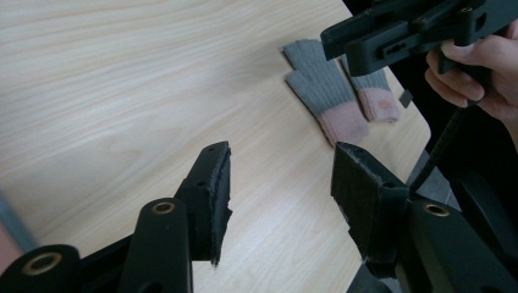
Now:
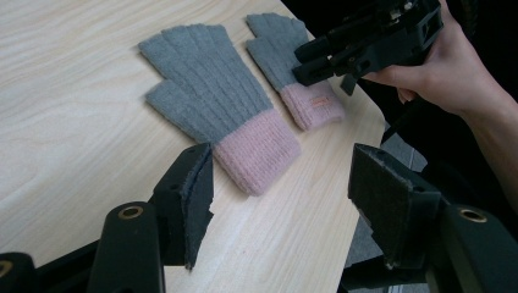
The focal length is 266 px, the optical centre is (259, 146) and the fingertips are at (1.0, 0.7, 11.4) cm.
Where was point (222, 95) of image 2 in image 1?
[326, 86]
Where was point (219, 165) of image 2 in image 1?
[320, 127]
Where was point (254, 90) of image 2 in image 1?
[344, 87]
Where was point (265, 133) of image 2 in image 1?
[350, 115]
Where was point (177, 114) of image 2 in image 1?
[301, 90]
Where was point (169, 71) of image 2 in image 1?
[298, 65]
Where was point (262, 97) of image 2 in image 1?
[348, 92]
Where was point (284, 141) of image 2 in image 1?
[360, 122]
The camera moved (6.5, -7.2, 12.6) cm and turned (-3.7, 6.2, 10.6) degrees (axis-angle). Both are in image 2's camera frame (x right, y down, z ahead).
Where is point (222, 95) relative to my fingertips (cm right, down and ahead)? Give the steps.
Same point in image 1: (326, 86)
Lens distortion: small
Corrected for the turn = (326, 86) rotated by (3.7, -6.2, -10.6) degrees = (284, 60)
Disparity in x = 284 − 222 = 62 px
Pixels from centre = 284 − 259 = 25 px
Depth = (focal length × move right − pixels from centre × move ahead) / disparity = (266 × 6.5 − 25 × 12.6) / 62 = (1729 − 315) / 62 = 1414 / 62 = 22.8 cm
Right of the camera = (x − centre x) × depth / focal length = (222 − 259) × 22.8 / 266 = -3.2 cm
Down from the camera = (y − centre y) × depth / focal length = (95 − 146) × 22.8 / 266 = -4.4 cm
From the fingertips = (right, down, depth) − fingertips = (-3.2, -4.4, 22.8) − (1.0, 0.7, 11.4) = (-4.2, -5.1, 11.4) cm
If I closed now, would that point be between the fingertips? no
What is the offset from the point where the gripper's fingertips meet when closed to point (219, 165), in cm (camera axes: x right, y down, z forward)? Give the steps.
Same point in image 1: (320, 127)
Lens distortion: small
Corrected for the turn = (320, 127) rotated by (3.7, -6.2, -10.6) degrees = (285, 102)
Disparity in x = 285 − 219 = 66 px
Pixels from centre = 285 − 259 = 26 px
Depth = (focal length × move right − pixels from centre × move ahead) / disparity = (266 × 6.5 − 26 × 12.6) / 66 = (1729 − 327.6) / 66 = 1401.4 / 66 = 21.2 cm
Right of the camera = (x − centre x) × depth / focal length = (219 − 259) × 21.2 / 266 = -3.2 cm
Down from the camera = (y − centre y) × depth / focal length = (165 − 146) × 21.2 / 266 = 1.5 cm
From the fingertips = (right, down, depth) − fingertips = (-3.2, 1.5, 21.2) − (1.0, 0.7, 11.4) = (-4.2, 0.8, 9.8) cm
If I closed now, would that point be between the fingertips? no
